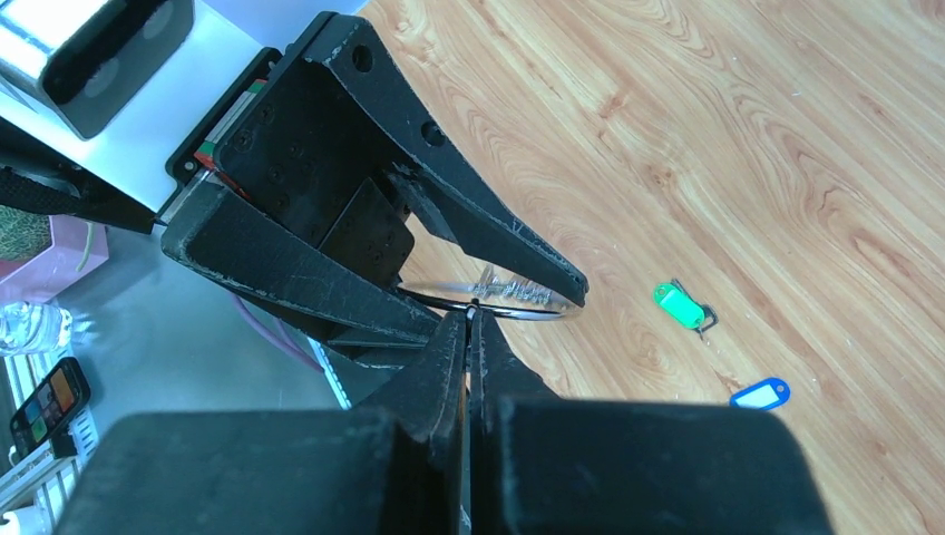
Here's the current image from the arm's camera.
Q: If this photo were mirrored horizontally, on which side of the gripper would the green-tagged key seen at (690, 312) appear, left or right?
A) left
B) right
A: A
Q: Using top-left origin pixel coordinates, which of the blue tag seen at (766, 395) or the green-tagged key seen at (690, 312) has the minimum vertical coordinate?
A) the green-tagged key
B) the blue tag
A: A
